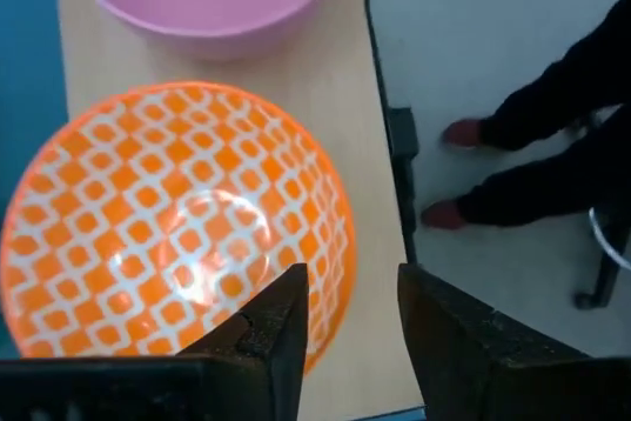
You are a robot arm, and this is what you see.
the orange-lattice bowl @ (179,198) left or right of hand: left
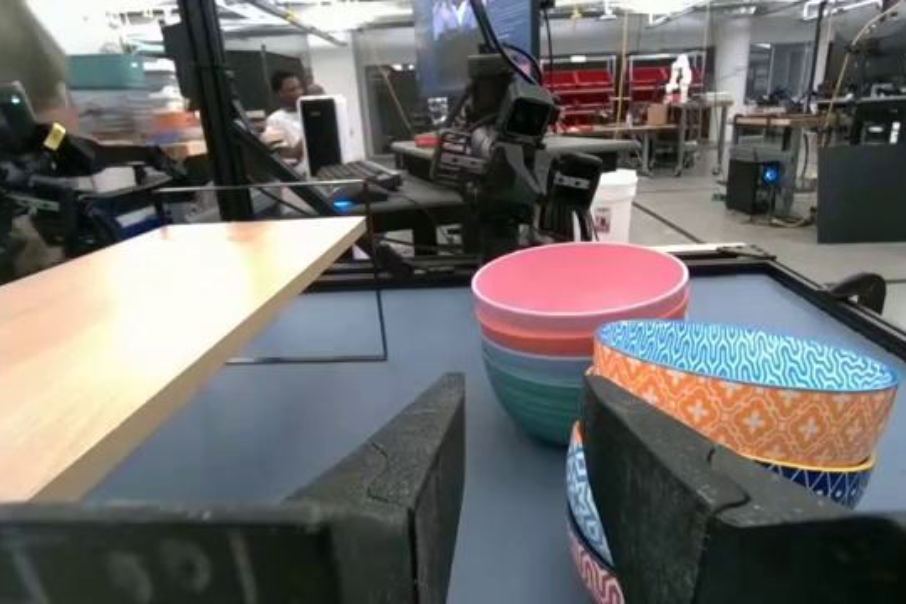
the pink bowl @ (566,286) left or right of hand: right
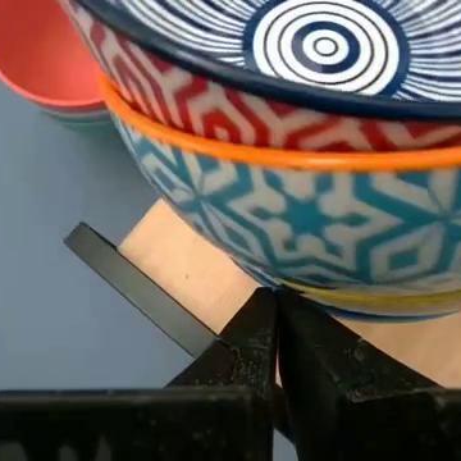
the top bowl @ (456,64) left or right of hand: right
